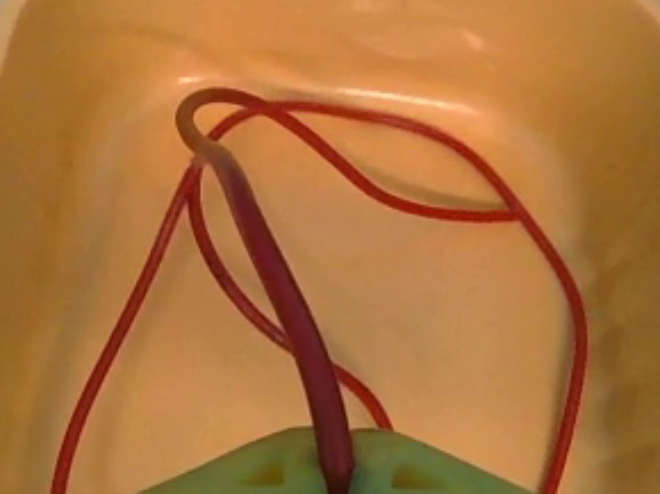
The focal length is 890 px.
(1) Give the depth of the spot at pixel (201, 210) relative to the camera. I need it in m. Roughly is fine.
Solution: It's 0.24 m away.
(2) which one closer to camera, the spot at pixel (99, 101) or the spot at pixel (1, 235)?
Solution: The spot at pixel (1, 235) is in front.
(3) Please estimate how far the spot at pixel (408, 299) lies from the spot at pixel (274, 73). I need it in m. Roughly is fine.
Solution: It comes to 0.07 m.
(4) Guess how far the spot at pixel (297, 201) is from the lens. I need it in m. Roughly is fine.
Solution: Looks like 0.24 m.
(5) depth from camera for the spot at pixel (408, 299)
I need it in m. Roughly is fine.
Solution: The spot at pixel (408, 299) sits about 0.24 m away.
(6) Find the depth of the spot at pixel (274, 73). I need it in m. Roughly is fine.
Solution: Somewhere near 0.25 m.
